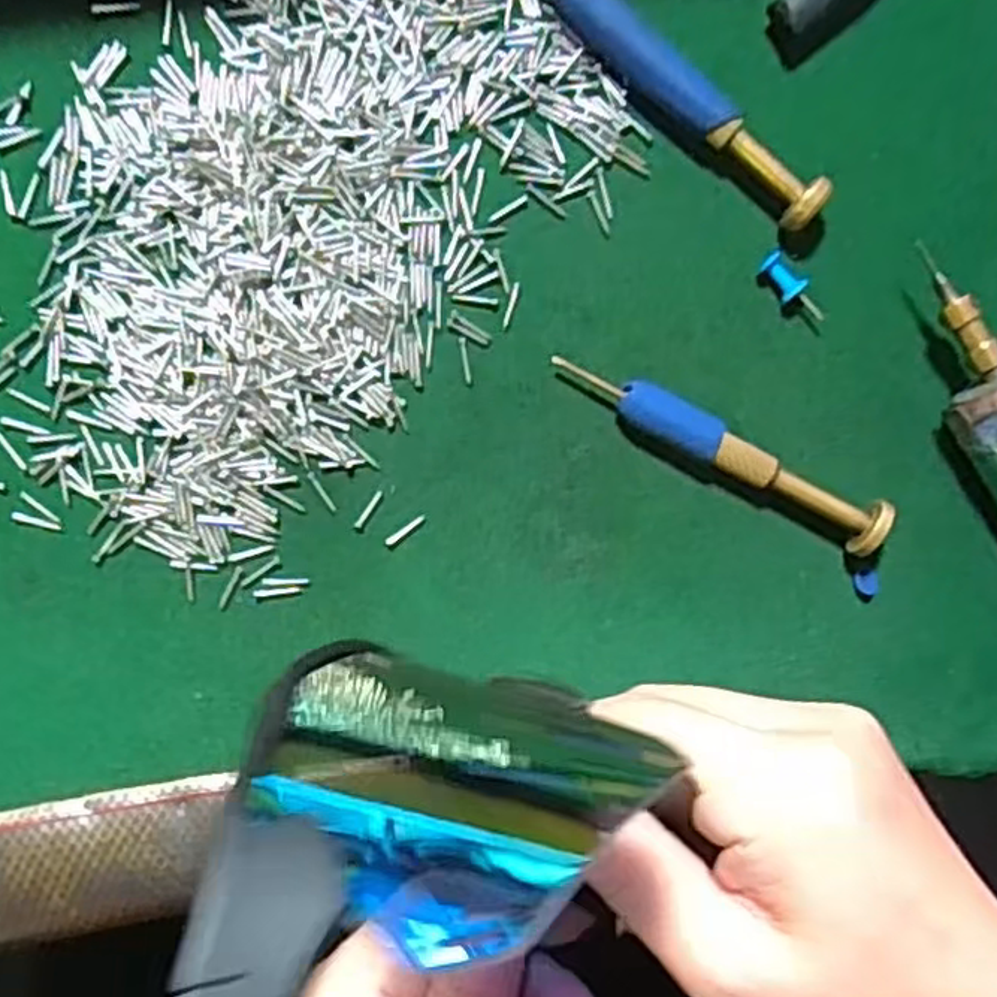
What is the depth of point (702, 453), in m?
0.247
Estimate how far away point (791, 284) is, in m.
0.256
